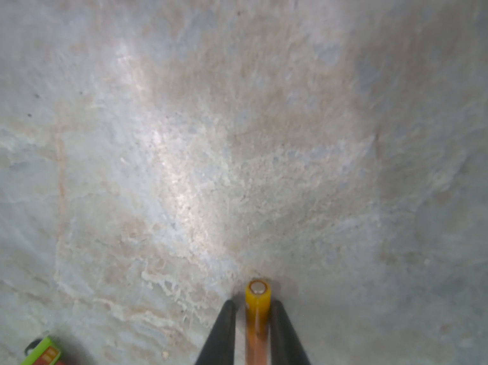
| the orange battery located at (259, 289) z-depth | 3 inches |
